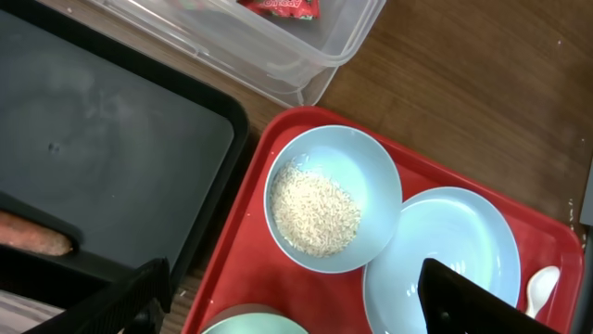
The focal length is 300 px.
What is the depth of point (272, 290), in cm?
27.6
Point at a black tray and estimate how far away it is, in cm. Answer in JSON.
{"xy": [111, 139], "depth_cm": 24.7}
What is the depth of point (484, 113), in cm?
33.9
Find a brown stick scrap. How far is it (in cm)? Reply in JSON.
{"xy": [31, 237], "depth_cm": 21.7}
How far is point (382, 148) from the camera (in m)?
0.254
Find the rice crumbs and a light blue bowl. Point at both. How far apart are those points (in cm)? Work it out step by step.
Rice crumbs: pixel (315, 212), depth ≈ 27.9 cm
Light blue bowl: pixel (371, 176), depth ≈ 28.1 cm
Offset in the image plane ≈ 6.2 cm
Depth offset = 28.1 − 27.9 = 0.2 cm
Straight-line distance = √(offset in the image plane² + depth offset²) = √(6.2² + 0.2²) = 6.2 cm
